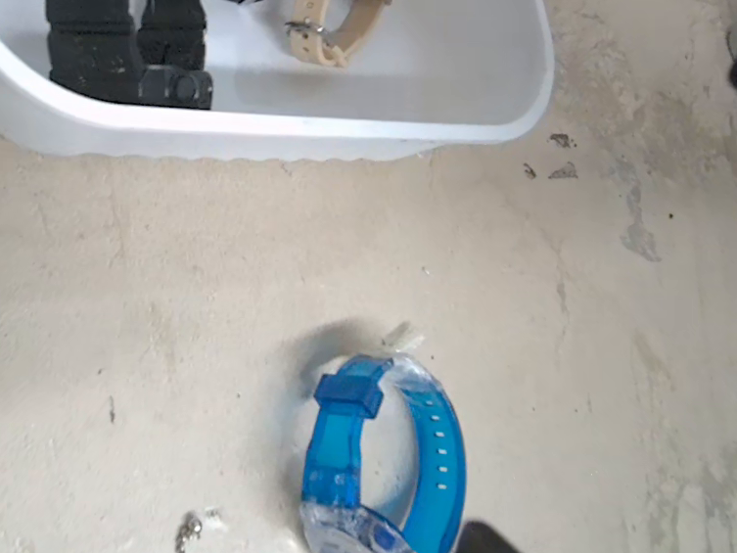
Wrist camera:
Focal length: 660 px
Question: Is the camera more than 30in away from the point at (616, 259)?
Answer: nope

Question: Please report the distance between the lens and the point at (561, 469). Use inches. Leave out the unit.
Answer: 13.8

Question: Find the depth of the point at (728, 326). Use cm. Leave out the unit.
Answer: 47.0

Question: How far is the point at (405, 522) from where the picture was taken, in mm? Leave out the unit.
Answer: 286

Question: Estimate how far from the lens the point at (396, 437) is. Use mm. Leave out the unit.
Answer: 291

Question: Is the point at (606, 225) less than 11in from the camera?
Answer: nope

